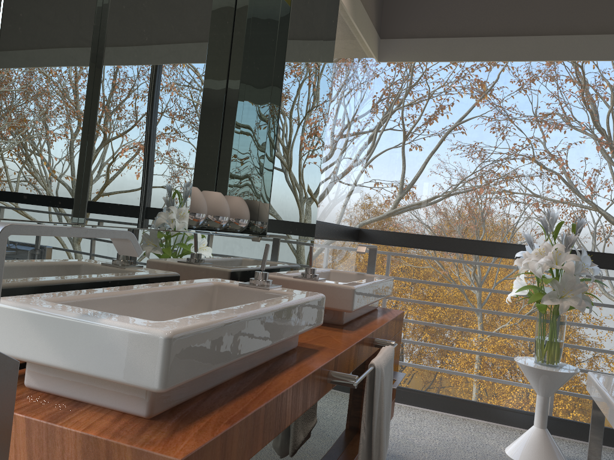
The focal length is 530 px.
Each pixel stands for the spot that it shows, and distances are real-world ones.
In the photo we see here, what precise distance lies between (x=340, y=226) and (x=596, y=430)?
1.61m

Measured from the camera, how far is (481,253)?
3259mm

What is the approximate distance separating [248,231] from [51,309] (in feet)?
3.98

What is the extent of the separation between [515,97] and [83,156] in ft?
16.6

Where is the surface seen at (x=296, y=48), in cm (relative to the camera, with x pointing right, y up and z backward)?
(-4, 69, -209)

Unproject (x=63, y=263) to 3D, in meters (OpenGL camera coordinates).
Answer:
(-0.49, -0.08, -1.08)

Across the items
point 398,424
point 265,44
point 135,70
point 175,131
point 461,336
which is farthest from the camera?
point 461,336

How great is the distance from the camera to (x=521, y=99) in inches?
207

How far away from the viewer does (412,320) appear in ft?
24.2

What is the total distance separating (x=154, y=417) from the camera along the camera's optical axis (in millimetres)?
817

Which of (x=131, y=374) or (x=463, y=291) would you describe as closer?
(x=131, y=374)

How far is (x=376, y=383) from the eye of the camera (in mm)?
1470

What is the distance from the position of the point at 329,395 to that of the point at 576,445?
2.15 meters

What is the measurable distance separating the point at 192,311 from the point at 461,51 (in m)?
2.67

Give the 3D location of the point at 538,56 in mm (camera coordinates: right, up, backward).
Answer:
(1378, 1003, -3169)

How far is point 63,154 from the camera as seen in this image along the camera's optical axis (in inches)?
41.4

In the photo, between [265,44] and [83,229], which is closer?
[83,229]

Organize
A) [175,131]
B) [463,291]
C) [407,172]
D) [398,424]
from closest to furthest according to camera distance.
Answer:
[175,131], [398,424], [407,172], [463,291]

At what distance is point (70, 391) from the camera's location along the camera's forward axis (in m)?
0.85

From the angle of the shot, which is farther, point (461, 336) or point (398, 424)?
point (461, 336)

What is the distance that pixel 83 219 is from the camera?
1102mm

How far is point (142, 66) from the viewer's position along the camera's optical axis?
1.22 meters

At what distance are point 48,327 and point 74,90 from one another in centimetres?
50
